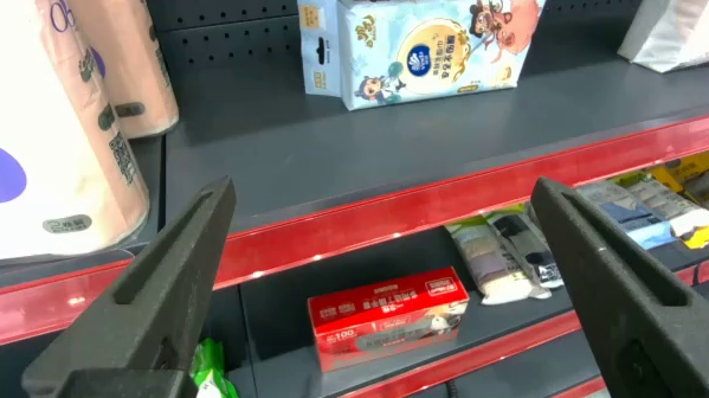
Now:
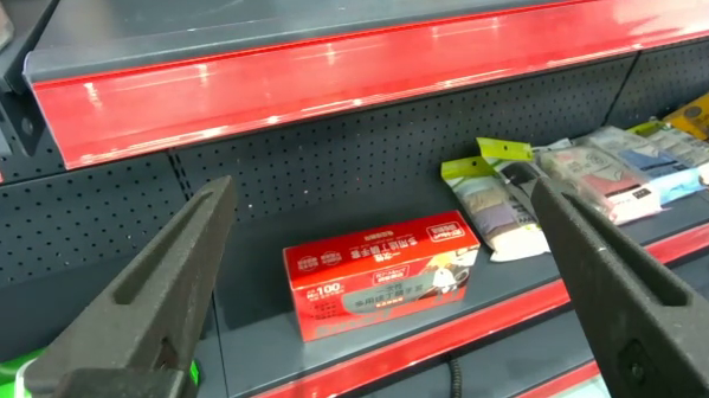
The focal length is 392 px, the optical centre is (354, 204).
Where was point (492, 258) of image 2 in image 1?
[483, 302]
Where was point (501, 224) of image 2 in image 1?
[492, 271]
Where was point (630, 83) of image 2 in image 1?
hidden
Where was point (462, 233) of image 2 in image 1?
[454, 288]
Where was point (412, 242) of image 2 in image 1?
[413, 295]
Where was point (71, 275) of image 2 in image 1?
hidden
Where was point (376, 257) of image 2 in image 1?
[384, 308]
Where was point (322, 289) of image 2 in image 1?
[339, 334]
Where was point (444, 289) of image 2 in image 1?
[440, 331]
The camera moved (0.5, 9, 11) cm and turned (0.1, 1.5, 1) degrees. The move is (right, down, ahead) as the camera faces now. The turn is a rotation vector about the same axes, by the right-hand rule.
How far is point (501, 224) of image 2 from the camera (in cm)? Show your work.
Same point in image 1: (492, 271)
Lens distortion: small
With the camera's turn undone = (492, 271) rotated by (-0.1, -1.5, -1) degrees = (482, 269)
Disparity in y = 269 - 224 = 45 px
Pixels from centre = 269 - 204 = 65 px
Depth = (focal length · move down - pixels from centre · move ahead) / disparity = (392 · 9 - 65 · 11) / 45 = (3528 - 715) / 45 = 2813 / 45 = 62.5 cm
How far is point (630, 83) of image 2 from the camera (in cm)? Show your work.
Same point in image 1: hidden, so can't triangulate
Estimated depth ≈ 80.4 cm
